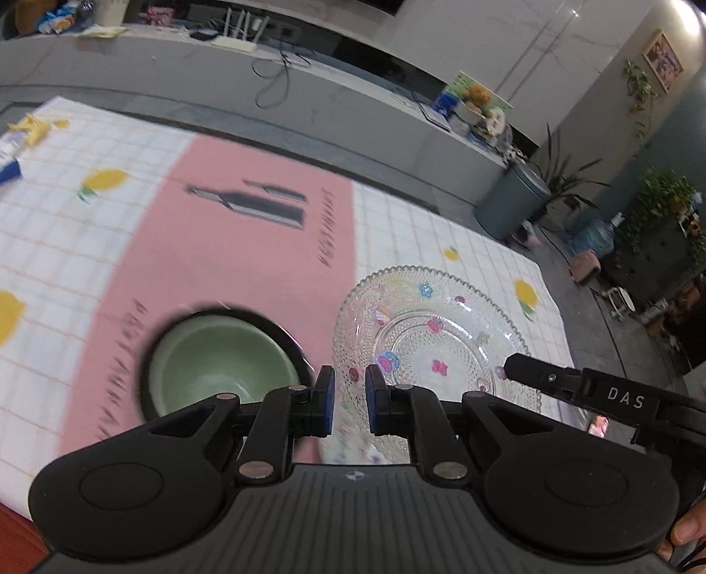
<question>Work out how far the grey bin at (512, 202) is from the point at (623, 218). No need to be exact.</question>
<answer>I get 138 centimeters.</answer>
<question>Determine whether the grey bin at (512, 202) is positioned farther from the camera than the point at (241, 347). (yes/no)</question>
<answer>Yes.</answer>
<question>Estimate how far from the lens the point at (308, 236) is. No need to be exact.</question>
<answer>44 centimeters or so.</answer>
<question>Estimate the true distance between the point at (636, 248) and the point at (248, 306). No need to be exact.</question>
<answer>roughly 291 centimeters</answer>
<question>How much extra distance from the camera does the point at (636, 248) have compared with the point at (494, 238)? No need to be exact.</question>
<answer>The point at (636, 248) is farther by 29 centimeters.</answer>
